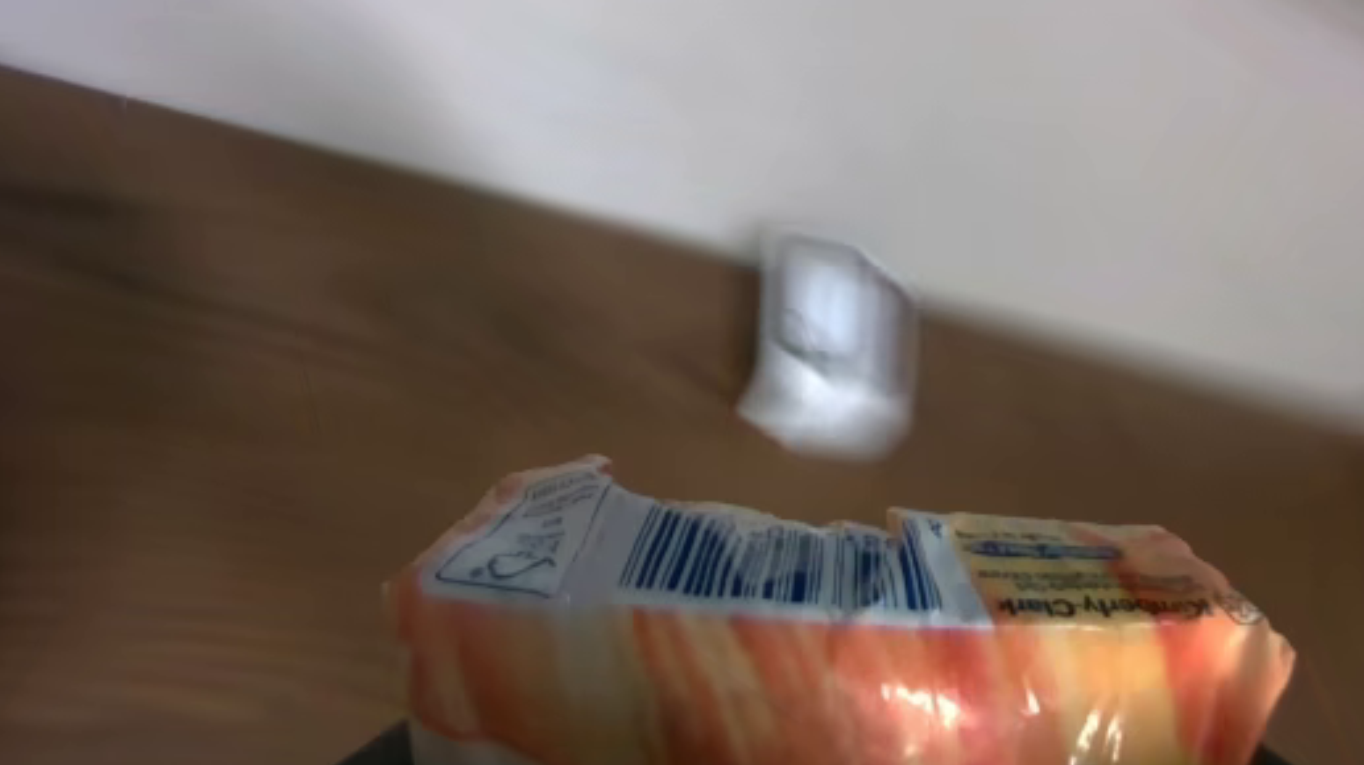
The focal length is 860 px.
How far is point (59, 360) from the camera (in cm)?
43.4
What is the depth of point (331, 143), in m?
0.54
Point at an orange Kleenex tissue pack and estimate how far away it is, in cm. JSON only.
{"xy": [734, 692], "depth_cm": 6.2}
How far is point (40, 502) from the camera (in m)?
0.41
